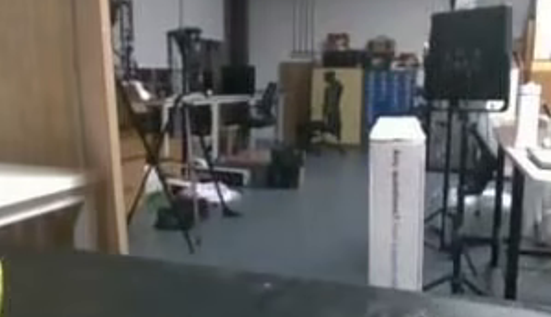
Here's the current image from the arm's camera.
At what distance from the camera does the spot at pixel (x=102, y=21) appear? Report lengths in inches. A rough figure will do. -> 49 in, roughly.
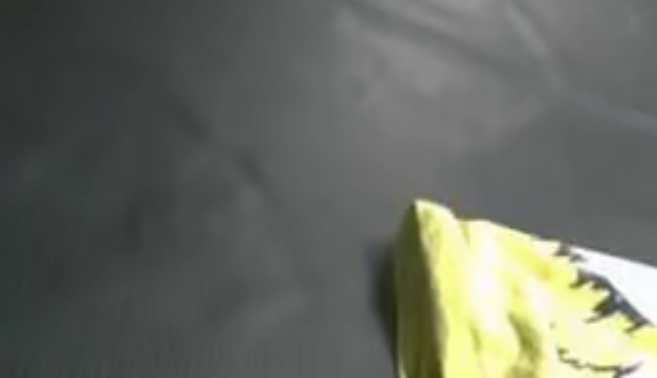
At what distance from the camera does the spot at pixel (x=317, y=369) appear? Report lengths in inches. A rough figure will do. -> 10 in, roughly.
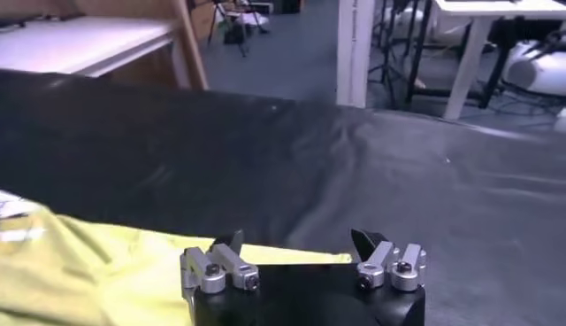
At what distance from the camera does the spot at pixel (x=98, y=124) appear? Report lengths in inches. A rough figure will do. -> 20 in, roughly.
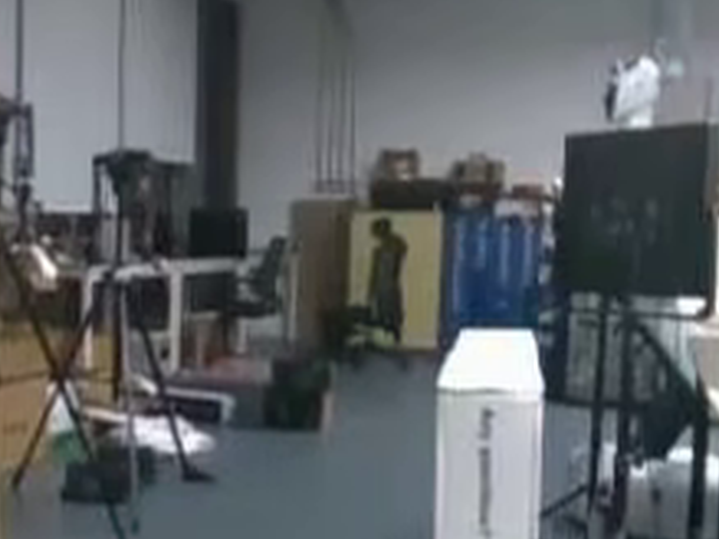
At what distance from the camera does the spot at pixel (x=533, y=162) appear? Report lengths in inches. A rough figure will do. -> 328 in, roughly.
